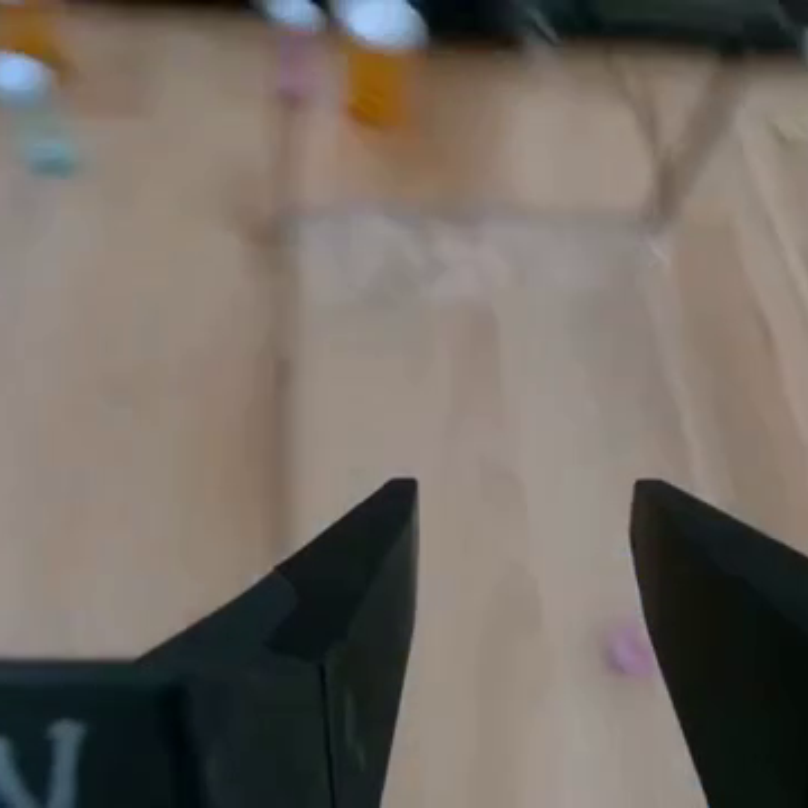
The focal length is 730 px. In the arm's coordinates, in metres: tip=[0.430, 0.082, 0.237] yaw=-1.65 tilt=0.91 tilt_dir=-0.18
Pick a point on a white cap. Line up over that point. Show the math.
White cap: pixel (14, 75)
Where the gripper would land: (413, 714)
Offset right in the picture ~ -0.220 m
Offset up in the picture ~ 0.295 m
Picture right, in the arm's axes = (cos(yaw), sin(yaw)) = (cos(-1.65), sin(-1.65)) = (-0.079, -0.997)
Picture up, in the arm's axes = (-sin(yaw), cos(yaw)) = (0.997, -0.079)
Move = offset right * picture right + offset up * picture up = -0.220 * (-0.079, -0.997) + 0.295 * (0.997, -0.079) = (0.311, 0.196) m
Target = tip + move = (0.430, 0.082) + (0.311, 0.196) = (0.741, 0.278) m
Distance to move = sqrt(0.311**2 + 0.196**2) = 0.368 m
Lined up before the move (within 0.02 m)? 0.368 >= 0.02, so no
